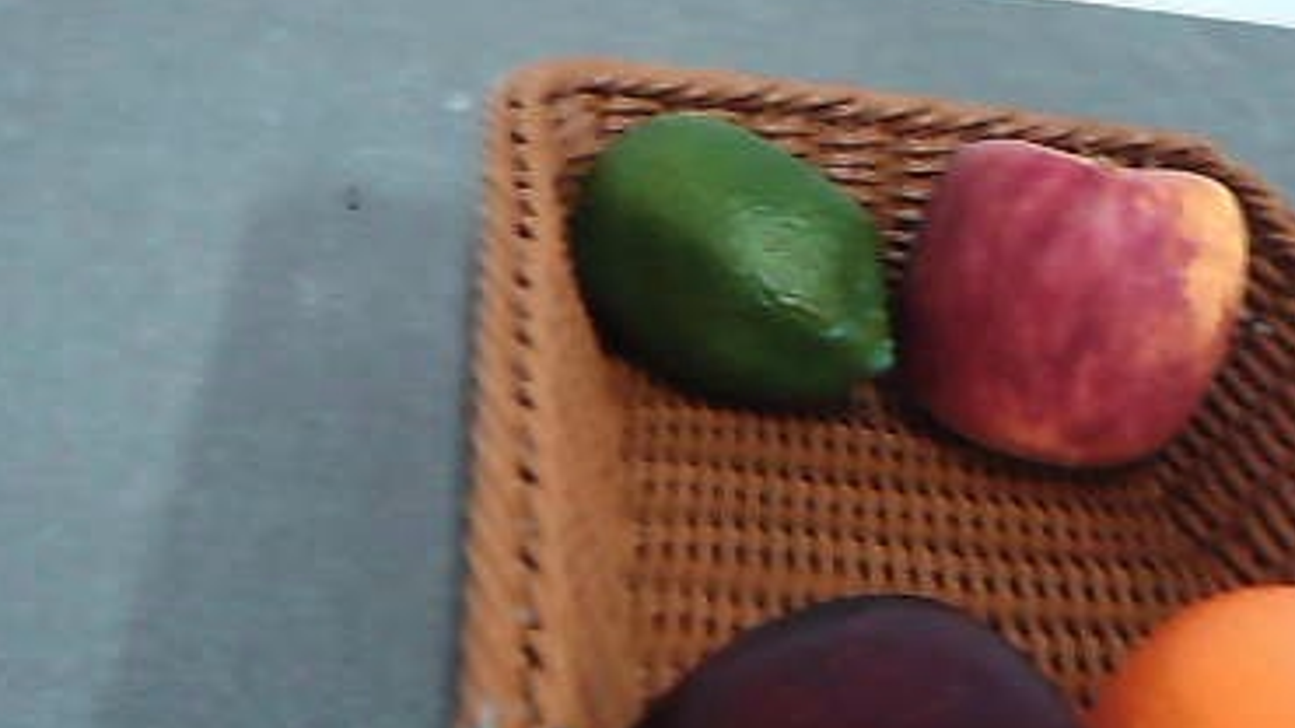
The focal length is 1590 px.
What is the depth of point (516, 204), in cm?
32.9
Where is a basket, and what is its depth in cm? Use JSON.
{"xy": [649, 519], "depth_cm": 33.4}
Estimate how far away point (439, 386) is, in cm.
38.8
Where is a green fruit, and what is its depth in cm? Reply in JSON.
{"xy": [729, 264], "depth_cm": 34.9}
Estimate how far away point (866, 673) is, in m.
0.212
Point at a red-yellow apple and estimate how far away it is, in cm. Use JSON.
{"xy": [1069, 285], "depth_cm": 33.2}
